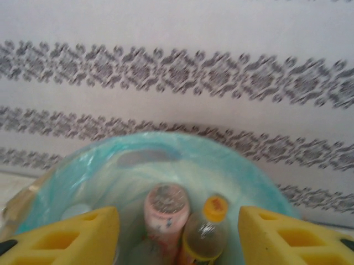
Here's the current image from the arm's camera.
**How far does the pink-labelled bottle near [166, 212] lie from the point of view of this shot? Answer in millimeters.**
Approx. 296 millimeters

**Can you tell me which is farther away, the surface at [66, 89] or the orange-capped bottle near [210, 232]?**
The surface at [66, 89]

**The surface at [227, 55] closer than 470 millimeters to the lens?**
Yes

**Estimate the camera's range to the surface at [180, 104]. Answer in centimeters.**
Approx. 36.1 centimeters

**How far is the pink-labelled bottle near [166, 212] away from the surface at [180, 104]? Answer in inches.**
Approx. 6.6 inches

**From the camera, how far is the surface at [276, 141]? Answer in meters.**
Approx. 0.375 meters

